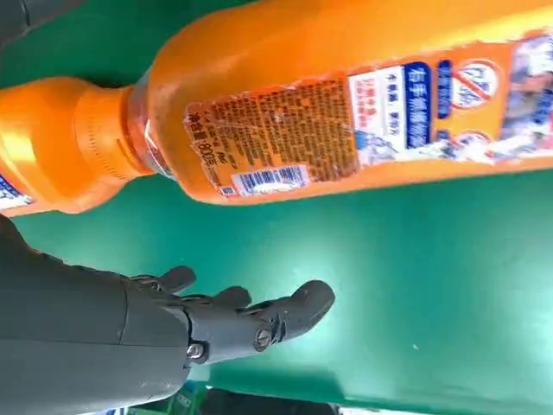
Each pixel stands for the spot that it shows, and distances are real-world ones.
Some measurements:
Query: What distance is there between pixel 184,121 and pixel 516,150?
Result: Around 12.5 centimeters
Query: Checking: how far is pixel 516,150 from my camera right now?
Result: Around 14.3 centimeters
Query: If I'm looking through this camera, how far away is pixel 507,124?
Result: Around 13.6 centimeters
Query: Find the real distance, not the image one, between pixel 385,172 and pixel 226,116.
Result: Around 6.9 centimeters
